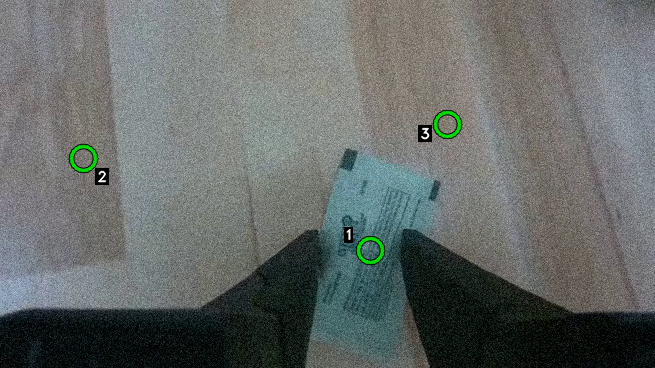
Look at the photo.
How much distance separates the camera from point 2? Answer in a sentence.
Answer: The depth at point 2 is 94 millimeters.
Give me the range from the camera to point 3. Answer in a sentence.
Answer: Point 3 has a depth from the camera of 98 millimeters.
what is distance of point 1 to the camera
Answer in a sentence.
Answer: From the viewpoint of this photo, point 1 is 93 millimeters away.
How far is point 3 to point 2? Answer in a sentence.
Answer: A string stretched from point 3 to point 2 would measure 106 millimeters.
